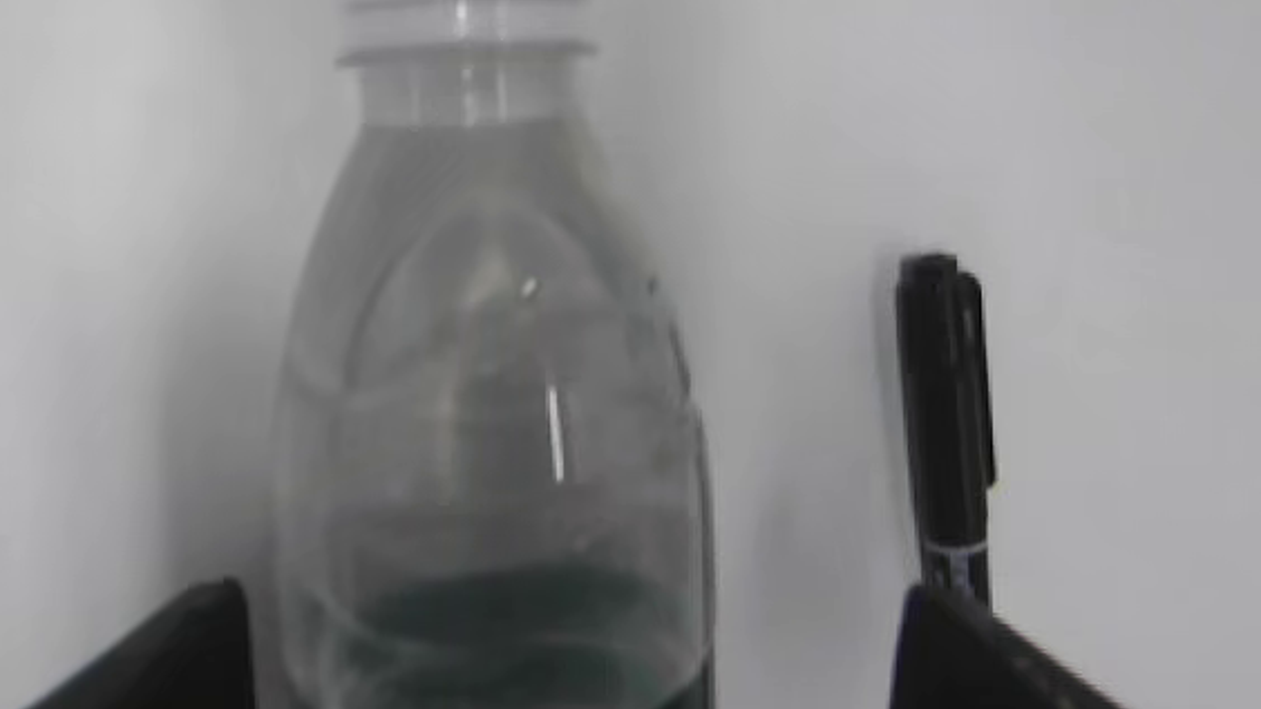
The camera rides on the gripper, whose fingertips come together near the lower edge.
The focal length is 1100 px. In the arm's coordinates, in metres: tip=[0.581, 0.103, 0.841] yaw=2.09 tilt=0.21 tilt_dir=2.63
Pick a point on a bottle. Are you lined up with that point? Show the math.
Bottle: at (497, 578)
Going straight down, the gripper lands at: (556, 656)
Gap right in the image ≈ -0.006 m
Gap up in the image ≈ 0.009 m
Image right, in the arm's axes = (cos(yaw), sin(yaw)) = (cos(2.09), sin(2.09)) = (-0.496, 0.868)
Image up, in the arm's axes = (-sin(yaw), cos(yaw)) = (-0.868, -0.496)
Move = gap right × image right + gap up × image up = -0.006 × (-0.496, 0.868) + 0.009 × (-0.868, -0.496) = (-0.005, -0.010) m
Goal = tip + move = (0.581, 0.103) + (-0.005, -0.010) = (0.576, 0.093) m
Distance to move = √((-0.005)² + (-0.010)²) = 0.011 m
Lined up (within 0.02 m)? 0.011 < 0.02, so yes
